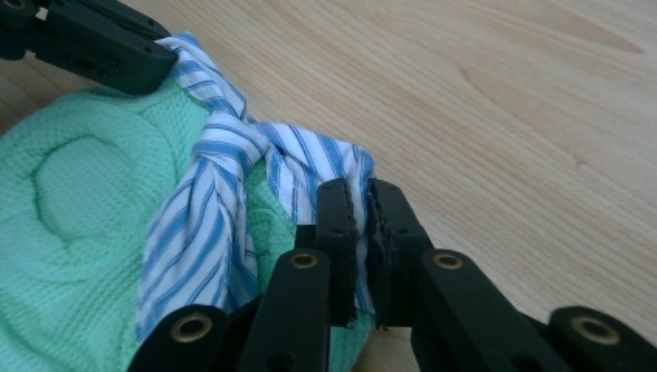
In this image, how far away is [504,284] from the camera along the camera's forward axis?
0.362 feet

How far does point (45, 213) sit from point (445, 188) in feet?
0.465

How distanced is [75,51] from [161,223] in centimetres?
7.9

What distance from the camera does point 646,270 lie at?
10.9 centimetres

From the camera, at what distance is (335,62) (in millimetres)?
150

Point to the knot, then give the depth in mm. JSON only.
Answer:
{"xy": [225, 155], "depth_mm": 96}

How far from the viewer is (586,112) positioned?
0.434 feet

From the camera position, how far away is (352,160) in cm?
9.2

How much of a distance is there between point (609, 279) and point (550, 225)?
0.023m

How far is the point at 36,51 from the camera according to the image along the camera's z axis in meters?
0.116

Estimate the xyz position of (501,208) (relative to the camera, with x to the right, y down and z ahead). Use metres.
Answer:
(0.062, 0.008, 0.120)

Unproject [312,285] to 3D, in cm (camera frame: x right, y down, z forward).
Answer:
(-0.3, 1.8, 6.0)

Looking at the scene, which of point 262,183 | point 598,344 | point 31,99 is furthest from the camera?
point 31,99

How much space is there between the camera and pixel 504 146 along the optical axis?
129 mm

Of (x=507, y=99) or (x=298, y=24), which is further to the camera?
(x=298, y=24)

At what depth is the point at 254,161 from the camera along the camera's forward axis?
10.1 cm

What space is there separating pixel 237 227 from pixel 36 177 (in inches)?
3.32

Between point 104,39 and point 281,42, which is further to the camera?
point 281,42
